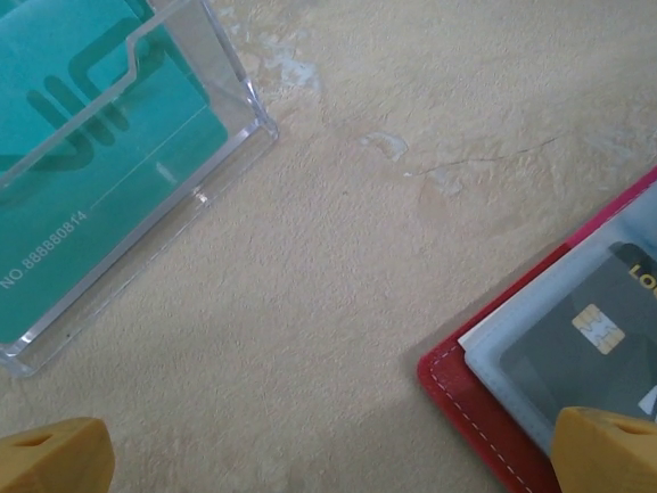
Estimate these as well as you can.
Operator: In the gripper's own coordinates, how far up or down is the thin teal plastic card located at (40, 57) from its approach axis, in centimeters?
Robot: 7 cm up
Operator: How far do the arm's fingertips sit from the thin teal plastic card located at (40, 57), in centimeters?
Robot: ~11 cm
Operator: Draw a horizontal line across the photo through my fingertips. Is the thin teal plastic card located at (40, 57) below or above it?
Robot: above
